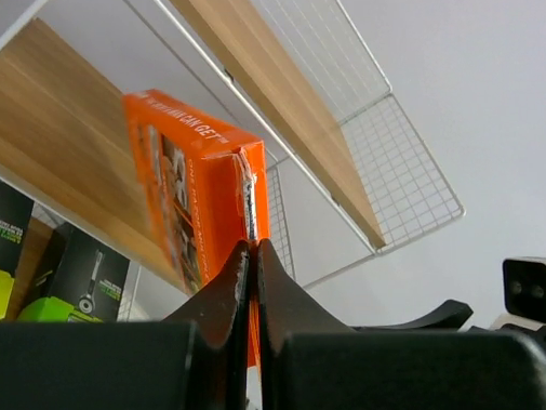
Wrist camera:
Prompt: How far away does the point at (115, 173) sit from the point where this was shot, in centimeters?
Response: 36.4 centimeters

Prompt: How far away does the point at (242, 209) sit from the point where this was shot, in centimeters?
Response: 14.3 centimeters

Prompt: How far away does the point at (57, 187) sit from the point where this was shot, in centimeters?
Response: 30.1 centimeters

